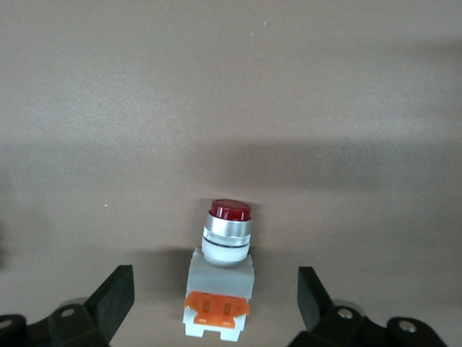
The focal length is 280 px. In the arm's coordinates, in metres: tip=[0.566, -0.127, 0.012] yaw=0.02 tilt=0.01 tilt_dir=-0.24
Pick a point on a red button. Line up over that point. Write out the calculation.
Red button: pixel (221, 277)
Where the gripper would land: (215, 282)
Gap right in the picture ~ 0.004 m
Gap up in the picture ~ 0.007 m
Picture right, in the arm's axes = (cos(yaw), sin(yaw)) = (cos(0.02), sin(0.02)) = (1.000, 0.020)
Picture up, in the arm's axes = (-sin(yaw), cos(yaw)) = (-0.020, 1.000)
Move = gap right * picture right + gap up * picture up = 0.004 * (1.000, 0.020) + 0.007 * (-0.020, 1.000) = (0.004, 0.007) m
New position = tip + move = (0.566, -0.127) + (0.004, 0.007) = (0.570, -0.120) m
Distance to move = sqrt(0.004**2 + 0.007**2) = 0.008 m
Lined up already (within 0.02 m)? 0.008 < 0.02, so yes
